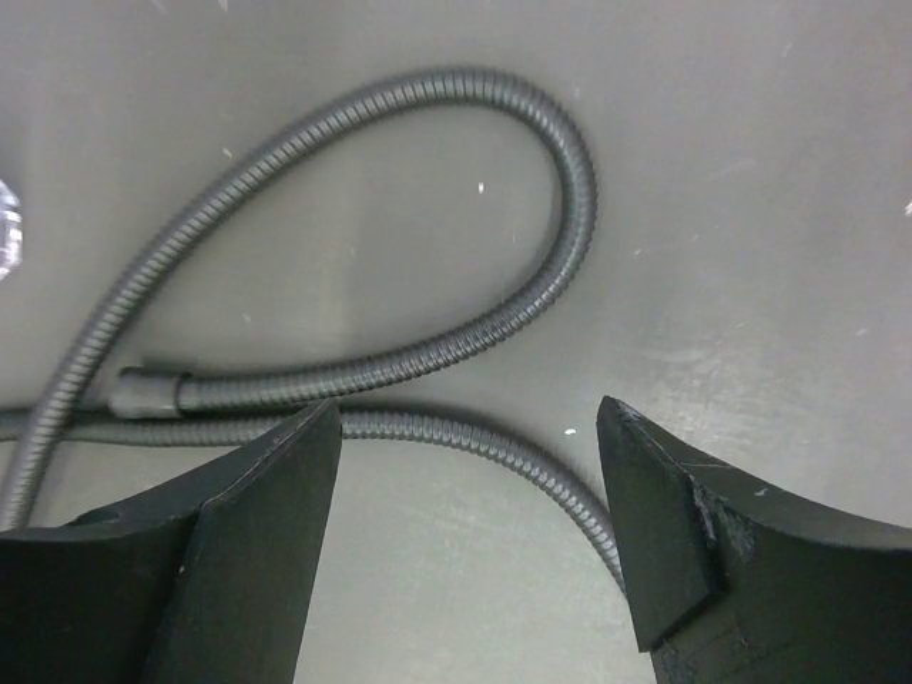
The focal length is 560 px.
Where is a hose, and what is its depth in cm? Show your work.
Location: (489, 89)
Endpoints: (65, 353), (589, 158)
Apparent span = √((589 - 65)² + (353 - 158)²) = 559 px
True span ≈ 23.0 cm
Depth = focal length · true span / apparent span = 560 · 23.0 / 559 = 23.0 cm
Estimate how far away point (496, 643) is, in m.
0.25
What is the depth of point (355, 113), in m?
0.22
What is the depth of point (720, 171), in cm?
21.7
